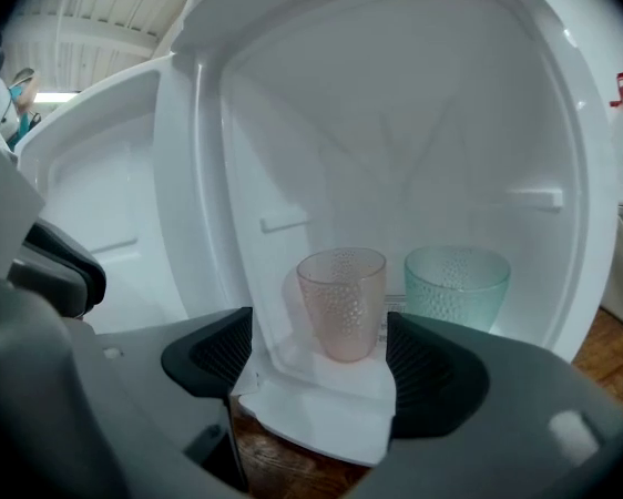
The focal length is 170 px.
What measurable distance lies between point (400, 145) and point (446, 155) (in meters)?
0.062

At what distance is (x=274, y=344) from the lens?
16.0 centimetres

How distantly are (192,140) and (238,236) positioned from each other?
0.086 m

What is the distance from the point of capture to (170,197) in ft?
0.335

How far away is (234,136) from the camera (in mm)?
111

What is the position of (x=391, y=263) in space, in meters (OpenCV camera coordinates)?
(0.119, 0.022, 0.232)

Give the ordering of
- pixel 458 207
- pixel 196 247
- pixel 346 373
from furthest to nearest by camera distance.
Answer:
pixel 458 207 → pixel 346 373 → pixel 196 247

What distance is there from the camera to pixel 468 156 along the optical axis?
0.466 ft

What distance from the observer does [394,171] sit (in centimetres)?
19.5

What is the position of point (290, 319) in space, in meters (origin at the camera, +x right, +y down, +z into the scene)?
(-0.022, 0.076, 0.175)

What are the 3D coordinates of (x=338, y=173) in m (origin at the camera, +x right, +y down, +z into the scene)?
(0.040, -0.113, 0.229)

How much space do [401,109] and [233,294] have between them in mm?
297

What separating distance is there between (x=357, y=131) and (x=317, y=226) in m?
0.151

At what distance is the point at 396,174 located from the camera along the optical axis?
0.640 ft

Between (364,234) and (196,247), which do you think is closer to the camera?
(196,247)

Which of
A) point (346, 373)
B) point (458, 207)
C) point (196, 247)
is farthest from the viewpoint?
point (458, 207)

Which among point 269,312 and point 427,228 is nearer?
point 269,312

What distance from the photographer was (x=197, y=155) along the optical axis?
0.103 metres

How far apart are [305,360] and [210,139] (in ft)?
0.725

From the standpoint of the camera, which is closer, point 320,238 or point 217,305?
point 217,305

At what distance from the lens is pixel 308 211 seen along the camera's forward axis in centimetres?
20.8

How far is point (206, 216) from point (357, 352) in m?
0.177

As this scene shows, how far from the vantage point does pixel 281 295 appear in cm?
16.4
